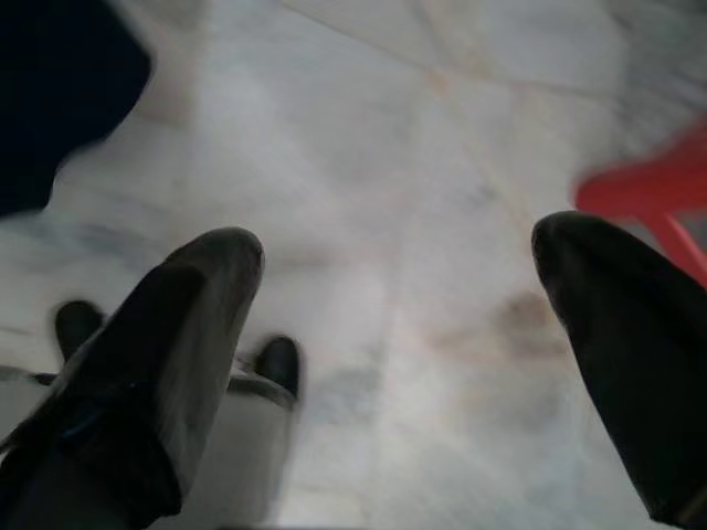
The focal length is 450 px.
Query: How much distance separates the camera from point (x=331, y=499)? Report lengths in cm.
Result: Approximately 62 cm
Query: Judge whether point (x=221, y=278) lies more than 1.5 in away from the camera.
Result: Yes
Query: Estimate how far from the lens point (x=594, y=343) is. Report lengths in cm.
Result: Approximately 8 cm
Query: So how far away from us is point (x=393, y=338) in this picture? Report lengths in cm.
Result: Approximately 63 cm
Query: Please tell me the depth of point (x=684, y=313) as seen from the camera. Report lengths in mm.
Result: Approximately 63 mm
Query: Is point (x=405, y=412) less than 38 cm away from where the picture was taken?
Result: No
